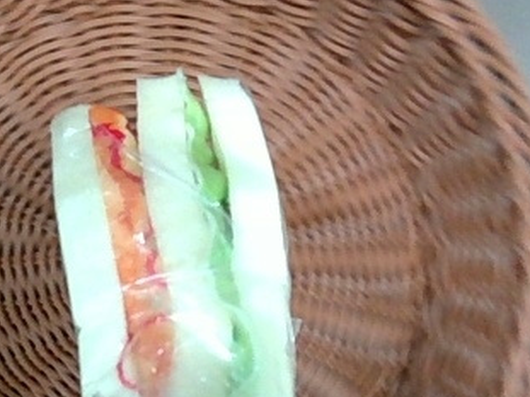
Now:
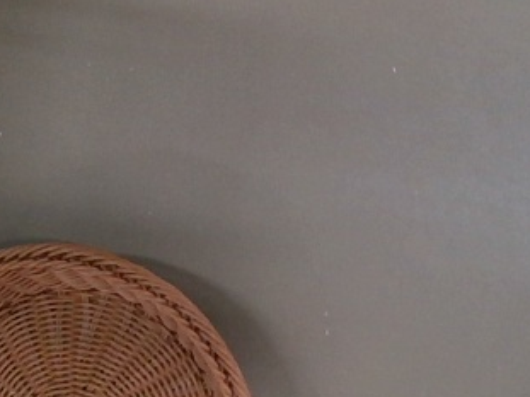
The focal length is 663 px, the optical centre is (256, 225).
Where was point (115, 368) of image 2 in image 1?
hidden
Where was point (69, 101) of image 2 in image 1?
out of view
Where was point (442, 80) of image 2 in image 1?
out of view
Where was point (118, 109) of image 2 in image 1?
out of view
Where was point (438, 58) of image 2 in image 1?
out of view
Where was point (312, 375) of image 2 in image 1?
out of view
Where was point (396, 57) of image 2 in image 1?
out of view
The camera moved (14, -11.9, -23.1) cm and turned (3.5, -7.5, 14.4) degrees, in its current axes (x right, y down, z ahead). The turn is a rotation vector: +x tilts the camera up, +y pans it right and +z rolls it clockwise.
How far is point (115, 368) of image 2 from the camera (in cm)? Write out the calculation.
Match in image 1: hidden, so can't triangulate
Depth by eye ≈ 49.3 cm
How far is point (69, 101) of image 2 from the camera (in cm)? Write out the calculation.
Match in image 1: out of view, so can't triangulate
Depth by eye ≈ 50.1 cm
